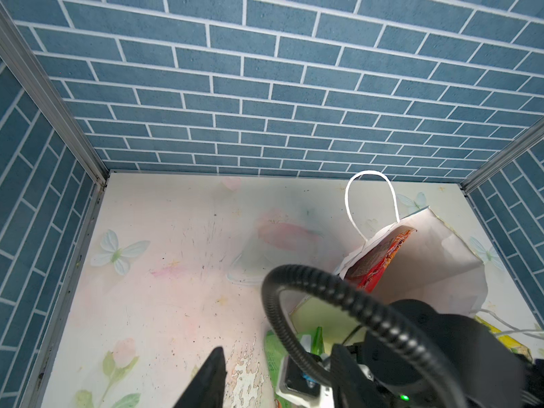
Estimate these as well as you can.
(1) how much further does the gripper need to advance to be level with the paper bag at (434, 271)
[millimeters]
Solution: About 256 mm.
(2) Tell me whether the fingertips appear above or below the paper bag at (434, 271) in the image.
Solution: Below.
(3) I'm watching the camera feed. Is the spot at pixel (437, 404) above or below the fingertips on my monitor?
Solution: Below.
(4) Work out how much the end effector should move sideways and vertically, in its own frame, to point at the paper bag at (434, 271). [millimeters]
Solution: Right by 273 mm and down by 169 mm.
